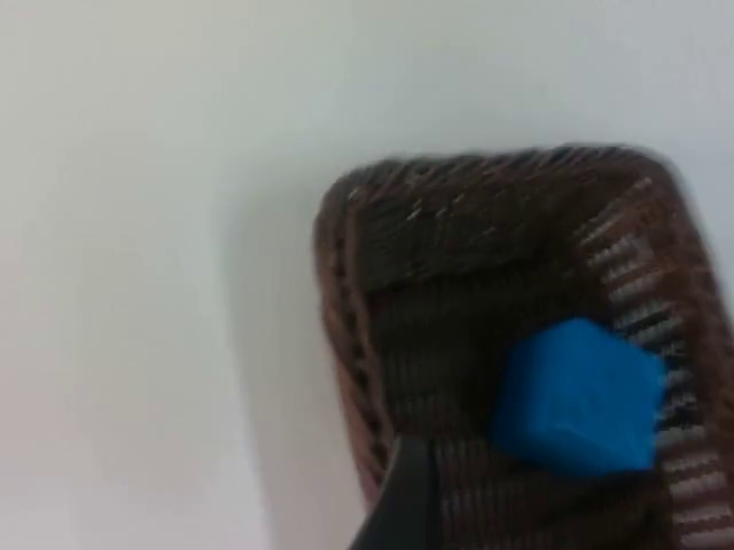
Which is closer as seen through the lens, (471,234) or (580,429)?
(580,429)

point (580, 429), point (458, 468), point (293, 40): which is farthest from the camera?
point (293, 40)

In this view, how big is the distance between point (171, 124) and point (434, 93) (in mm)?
142

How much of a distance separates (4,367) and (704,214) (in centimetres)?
38.5

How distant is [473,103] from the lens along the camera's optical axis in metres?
0.39

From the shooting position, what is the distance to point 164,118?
33.0 centimetres

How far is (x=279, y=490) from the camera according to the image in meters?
0.30

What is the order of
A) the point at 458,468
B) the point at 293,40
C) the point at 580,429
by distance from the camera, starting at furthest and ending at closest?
the point at 293,40 → the point at 458,468 → the point at 580,429

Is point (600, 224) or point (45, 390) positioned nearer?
point (45, 390)

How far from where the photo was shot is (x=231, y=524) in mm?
292

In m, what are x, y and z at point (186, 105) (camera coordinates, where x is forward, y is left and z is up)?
(0.335, 0.088, 0.086)

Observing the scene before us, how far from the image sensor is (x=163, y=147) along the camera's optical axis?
0.33m

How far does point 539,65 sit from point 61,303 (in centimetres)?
29.3

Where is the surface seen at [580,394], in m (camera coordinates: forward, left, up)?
(0.285, -0.084, -0.043)

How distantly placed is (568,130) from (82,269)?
275 millimetres

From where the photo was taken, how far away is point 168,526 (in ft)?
0.93

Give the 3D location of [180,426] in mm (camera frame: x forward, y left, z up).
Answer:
(296, 80, -58)

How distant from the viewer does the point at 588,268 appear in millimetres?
365

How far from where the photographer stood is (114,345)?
0.30 meters

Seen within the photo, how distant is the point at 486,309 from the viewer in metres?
0.35

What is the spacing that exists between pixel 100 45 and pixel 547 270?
0.24 m

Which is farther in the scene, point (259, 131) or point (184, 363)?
point (259, 131)

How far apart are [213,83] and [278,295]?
4.30 inches
